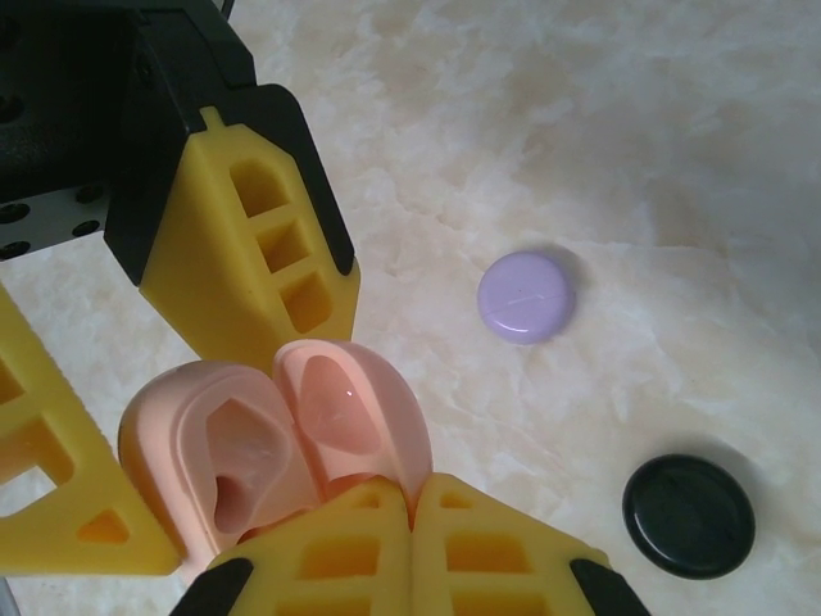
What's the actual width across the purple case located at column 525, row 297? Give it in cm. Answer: ~4.9 cm
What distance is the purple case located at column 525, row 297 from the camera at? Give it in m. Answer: ~0.256 m
